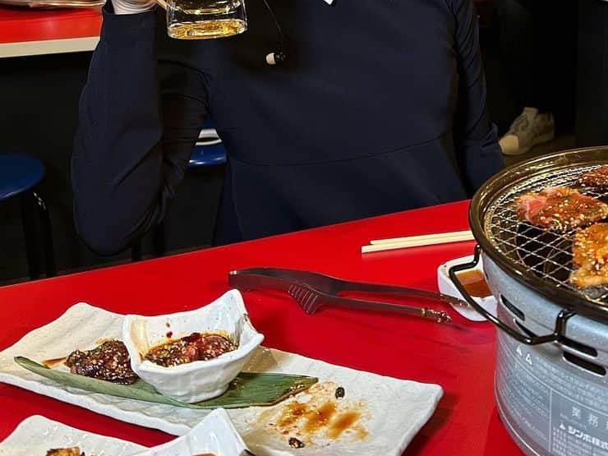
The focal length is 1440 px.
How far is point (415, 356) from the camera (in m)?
1.079
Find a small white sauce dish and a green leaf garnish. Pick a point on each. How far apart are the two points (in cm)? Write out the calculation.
Small white sauce dish: pixel (197, 370), depth: about 97.9 cm
Green leaf garnish: pixel (148, 394), depth: about 100.0 cm
Offset across the image: about 4.3 cm
Depth offset = 100.0 - 97.9 = 2.1 cm
Straight-line distance = sqrt(offset across the image^2 + depth offset^2) = sqrt(4.3^2 + 2.1^2) = 4.8 cm
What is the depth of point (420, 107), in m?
1.473
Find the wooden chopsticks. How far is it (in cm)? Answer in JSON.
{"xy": [417, 241], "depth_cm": 124.9}
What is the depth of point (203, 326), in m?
1.058
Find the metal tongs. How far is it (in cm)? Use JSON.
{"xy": [331, 290], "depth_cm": 113.6}
